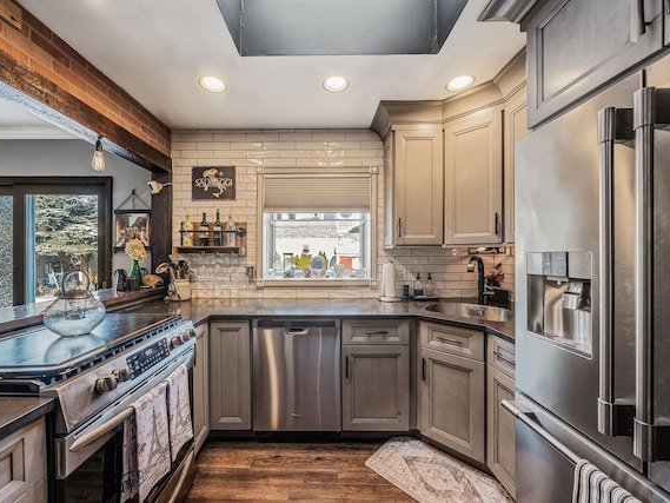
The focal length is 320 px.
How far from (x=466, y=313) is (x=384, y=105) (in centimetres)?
174

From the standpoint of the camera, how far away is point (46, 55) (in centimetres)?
151

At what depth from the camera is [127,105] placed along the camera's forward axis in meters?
2.19

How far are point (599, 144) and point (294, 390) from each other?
6.84 feet

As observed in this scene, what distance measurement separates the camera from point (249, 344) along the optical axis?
7.26ft

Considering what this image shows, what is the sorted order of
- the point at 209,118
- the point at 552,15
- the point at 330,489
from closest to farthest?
the point at 552,15 → the point at 330,489 → the point at 209,118

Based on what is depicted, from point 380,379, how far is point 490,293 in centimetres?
109

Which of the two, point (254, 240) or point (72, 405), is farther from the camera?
point (254, 240)

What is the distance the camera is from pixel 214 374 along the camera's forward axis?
219cm

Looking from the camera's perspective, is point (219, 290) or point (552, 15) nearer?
point (552, 15)

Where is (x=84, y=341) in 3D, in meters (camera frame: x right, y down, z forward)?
(-0.99, 0.35, 1.23)

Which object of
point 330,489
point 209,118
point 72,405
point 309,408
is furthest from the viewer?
point 209,118

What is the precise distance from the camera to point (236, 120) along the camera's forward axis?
2.68 m

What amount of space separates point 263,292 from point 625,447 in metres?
2.50

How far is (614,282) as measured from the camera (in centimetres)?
80

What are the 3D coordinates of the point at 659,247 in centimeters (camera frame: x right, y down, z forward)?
(69, -1, 71)

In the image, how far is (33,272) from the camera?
119 inches

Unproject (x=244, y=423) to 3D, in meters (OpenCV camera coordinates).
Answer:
(-0.63, 1.19, 2.20)

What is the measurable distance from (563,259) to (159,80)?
93.2 inches

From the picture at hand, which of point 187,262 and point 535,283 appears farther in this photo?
point 187,262

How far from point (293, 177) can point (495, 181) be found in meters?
1.62

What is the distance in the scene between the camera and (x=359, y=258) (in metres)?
3.03

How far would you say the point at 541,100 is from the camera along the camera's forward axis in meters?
1.16
